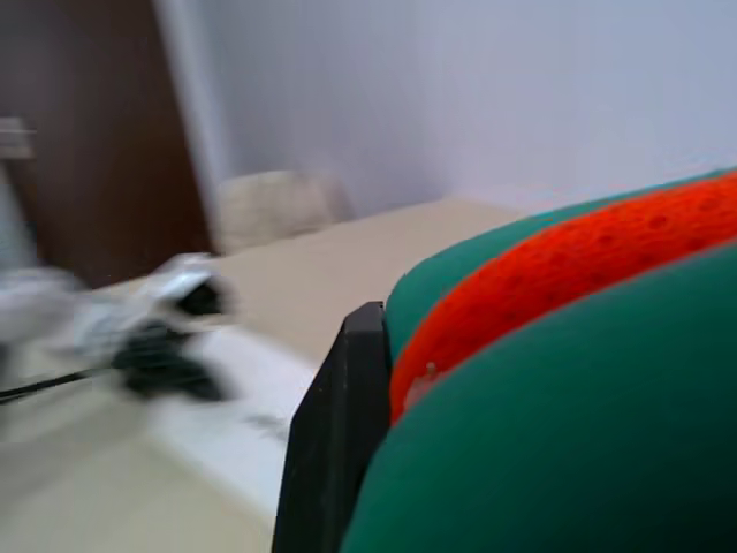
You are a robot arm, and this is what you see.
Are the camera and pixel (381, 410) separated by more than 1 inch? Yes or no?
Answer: Yes
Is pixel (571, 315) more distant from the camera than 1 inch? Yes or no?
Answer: Yes
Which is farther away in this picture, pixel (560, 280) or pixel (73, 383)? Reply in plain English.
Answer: In terms of distance to the camera, between pixel (560, 280) and pixel (73, 383) the larger belongs to pixel (73, 383).
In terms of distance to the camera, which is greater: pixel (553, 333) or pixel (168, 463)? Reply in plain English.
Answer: For pixel (553, 333) versus pixel (168, 463), the deeper object is pixel (168, 463).
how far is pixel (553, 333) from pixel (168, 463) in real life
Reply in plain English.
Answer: Pixel (553, 333) lies at a distance from pixel (168, 463) of about 15.1 inches.
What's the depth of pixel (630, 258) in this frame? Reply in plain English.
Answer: The z-distance from the camera to pixel (630, 258) is 2.6 inches.
